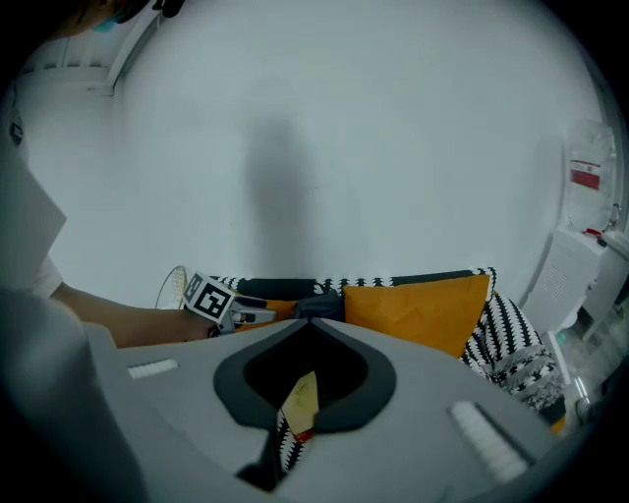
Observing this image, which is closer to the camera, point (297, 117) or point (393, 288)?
point (297, 117)

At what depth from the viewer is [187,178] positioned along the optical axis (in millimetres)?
583

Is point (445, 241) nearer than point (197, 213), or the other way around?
point (445, 241)

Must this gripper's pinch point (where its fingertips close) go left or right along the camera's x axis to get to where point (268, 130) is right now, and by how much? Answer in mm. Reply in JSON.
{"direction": "left", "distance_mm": 150}

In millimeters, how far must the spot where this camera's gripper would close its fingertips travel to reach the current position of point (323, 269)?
546

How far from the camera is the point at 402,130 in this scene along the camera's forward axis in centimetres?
33.9

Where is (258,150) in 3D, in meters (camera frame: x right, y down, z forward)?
(-0.200, -0.359, 0.473)

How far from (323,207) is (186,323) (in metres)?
0.509

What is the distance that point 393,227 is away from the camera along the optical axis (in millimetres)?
486

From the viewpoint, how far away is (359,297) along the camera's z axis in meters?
0.557

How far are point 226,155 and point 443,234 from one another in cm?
89.5

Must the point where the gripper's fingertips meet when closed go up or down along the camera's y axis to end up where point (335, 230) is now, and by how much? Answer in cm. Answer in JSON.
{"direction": "up", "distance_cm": 12.0}

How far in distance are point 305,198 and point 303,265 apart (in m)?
0.294

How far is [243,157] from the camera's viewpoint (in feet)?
1.622

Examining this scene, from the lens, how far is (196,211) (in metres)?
0.658

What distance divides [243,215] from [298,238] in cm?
26.5

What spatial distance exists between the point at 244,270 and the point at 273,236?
0.299 m

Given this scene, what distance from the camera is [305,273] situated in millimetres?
680

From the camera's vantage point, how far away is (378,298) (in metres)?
0.531

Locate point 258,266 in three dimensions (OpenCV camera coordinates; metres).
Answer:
(-0.273, 0.094, 0.719)

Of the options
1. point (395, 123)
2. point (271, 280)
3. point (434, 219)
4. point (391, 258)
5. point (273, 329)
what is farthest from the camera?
point (271, 280)

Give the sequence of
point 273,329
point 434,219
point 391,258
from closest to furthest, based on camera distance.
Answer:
point 273,329 < point 434,219 < point 391,258

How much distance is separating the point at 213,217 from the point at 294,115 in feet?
1.894

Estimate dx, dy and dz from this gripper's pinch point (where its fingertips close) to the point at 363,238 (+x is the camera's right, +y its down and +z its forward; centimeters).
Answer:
(19.3, -9.0, 43.0)

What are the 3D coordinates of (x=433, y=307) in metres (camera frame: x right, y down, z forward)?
(0.458, 0.228, 0.451)

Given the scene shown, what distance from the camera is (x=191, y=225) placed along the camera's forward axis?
0.711 m

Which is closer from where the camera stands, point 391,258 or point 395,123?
point 395,123
